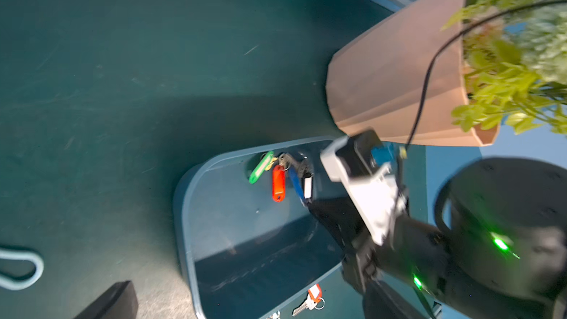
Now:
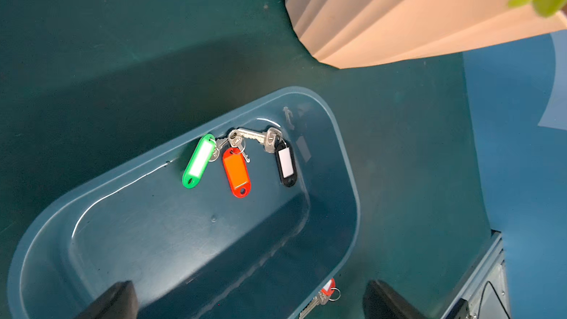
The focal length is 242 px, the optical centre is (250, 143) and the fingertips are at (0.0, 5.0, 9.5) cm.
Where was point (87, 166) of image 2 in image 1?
[199, 147]
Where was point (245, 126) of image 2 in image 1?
[290, 154]
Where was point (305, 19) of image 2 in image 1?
[338, 100]
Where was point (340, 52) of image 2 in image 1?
[356, 125]
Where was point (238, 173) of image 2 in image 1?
[278, 184]
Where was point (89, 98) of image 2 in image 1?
[210, 106]
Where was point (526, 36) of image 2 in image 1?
[461, 145]
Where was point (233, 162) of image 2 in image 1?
[278, 175]
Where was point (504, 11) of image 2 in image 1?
[451, 127]
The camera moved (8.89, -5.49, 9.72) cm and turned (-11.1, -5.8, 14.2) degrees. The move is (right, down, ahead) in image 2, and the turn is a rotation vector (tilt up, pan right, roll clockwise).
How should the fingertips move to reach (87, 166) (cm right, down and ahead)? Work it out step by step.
Same point in image 1: (199, 147)
Lens distortion: small
Corrected for the turn = (199, 147) rotated by (11.1, 5.8, -14.2) degrees = (220, 110)
Parallax in x = 220 - 87 = 133 px
Pixels from centre = 220 - 250 = -30 px
Depth = (focal length × move right - pixels from centre × move ahead) / parallax = (242 × 8.89 - (-30) × 9.72) / 133 = (2151.38 - (-291.6)) / 133 = 2442.98 / 133 = 18.4 cm
Right of the camera = (x - centre x) × depth / focal length = (87 - 250) × 18.4 / 242 = -12.4 cm
Down from the camera = (y - centre y) × depth / focal length = (166 - 143) × 18.4 / 242 = 1.7 cm
From the fingertips = (right, down, depth) - fingertips = (-12.4, 1.7, 18.4) - (0.0, 5.0, 9.5) = (-12.4, -3.3, 8.9) cm
Between the fingers? no
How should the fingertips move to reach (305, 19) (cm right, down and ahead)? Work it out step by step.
Same point in image 1: (338, 100)
Lens distortion: small
Corrected for the turn = (338, 100) rotated by (11.1, 5.8, -14.2) degrees = (353, 20)
Parallax in x = 353 - 305 = 48 px
Pixels from centre = 353 - 250 = 103 px
Depth = (focal length × move right - pixels from centre × move ahead) / parallax = (242 × 8.89 - 103 × 9.72) / 48 = (2151.38 - 1001.16) / 48 = 1150.22 / 48 = 24.0 cm
Right of the camera ≈ 5.5 cm
Down from the camera ≈ -11.6 cm
From the fingertips = (right, down, depth) - fingertips = (5.5, -11.6, 24.0) - (0.0, 5.0, 9.5) = (5.5, -16.6, 14.5) cm
Between the fingers? no
